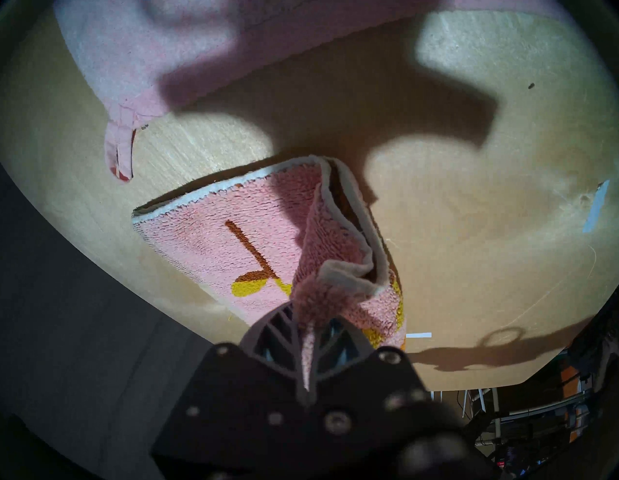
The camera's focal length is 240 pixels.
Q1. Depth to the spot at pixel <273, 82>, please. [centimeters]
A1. The camera is separated from the spot at pixel <273, 82> by 9.5 cm.

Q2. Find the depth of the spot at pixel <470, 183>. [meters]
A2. The spot at pixel <470, 183> is at a depth of 0.116 m.

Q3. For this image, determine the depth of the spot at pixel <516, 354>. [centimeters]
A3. From the viewpoint of this photo, the spot at pixel <516, 354> is 28.7 cm away.

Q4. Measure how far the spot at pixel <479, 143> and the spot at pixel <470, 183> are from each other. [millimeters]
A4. The real-world distance between the spot at pixel <479, 143> and the spot at pixel <470, 183> is approximately 23 mm.

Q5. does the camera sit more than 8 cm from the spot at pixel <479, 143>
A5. Yes.

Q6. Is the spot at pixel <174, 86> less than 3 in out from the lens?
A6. No.

